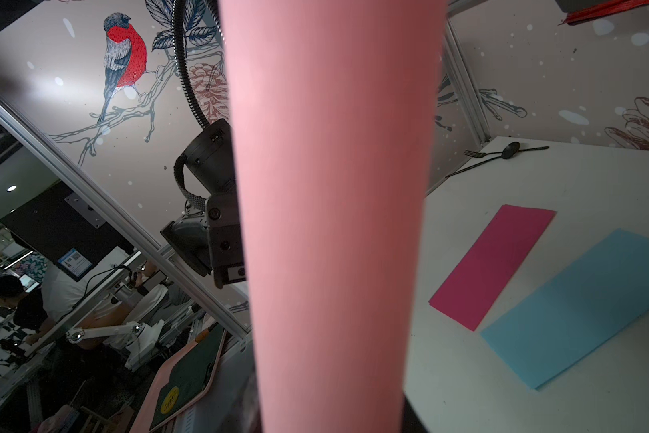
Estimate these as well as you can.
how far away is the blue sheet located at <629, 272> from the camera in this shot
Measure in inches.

16.4 inches

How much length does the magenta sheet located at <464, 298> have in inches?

11.6 inches

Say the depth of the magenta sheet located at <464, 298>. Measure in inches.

21.4 inches

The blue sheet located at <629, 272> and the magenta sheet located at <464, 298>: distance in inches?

9.5 inches

